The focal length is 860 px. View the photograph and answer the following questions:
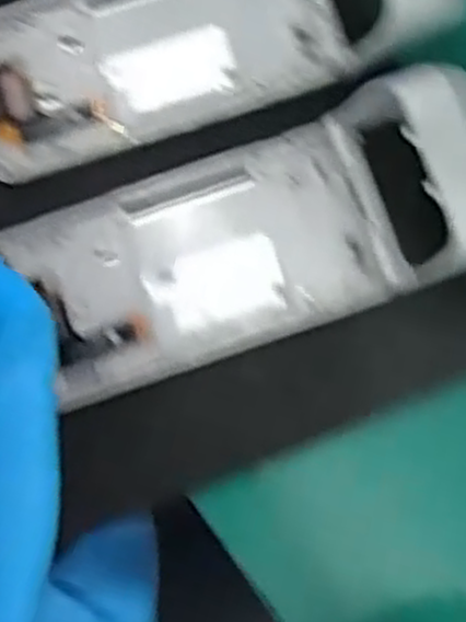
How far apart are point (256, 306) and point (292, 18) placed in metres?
0.136

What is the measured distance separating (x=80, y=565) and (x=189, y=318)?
0.434 feet

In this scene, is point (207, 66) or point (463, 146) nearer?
point (463, 146)

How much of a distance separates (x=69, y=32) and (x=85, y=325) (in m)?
0.137

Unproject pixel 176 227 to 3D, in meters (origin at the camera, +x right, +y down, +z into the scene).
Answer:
(-0.025, -0.038, 0.386)

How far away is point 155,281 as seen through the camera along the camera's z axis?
0.385m

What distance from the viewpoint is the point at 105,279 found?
1.263 feet

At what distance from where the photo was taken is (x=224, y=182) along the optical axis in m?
0.386

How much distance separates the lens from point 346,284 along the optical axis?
0.374 metres

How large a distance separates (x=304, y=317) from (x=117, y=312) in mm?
81

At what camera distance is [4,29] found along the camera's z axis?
398 mm

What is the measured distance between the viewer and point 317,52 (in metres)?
0.387

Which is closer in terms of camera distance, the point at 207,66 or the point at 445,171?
the point at 445,171

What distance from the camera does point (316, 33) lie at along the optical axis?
388mm

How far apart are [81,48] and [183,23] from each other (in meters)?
0.049

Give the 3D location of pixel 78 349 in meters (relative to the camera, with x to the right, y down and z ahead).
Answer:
(-0.066, 0.015, 0.378)

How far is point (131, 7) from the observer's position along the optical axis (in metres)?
0.397

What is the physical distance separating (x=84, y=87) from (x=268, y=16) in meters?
0.091

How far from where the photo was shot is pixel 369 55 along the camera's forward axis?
14.91 inches

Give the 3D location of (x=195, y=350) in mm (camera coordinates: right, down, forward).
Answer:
(-16, 16, 379)
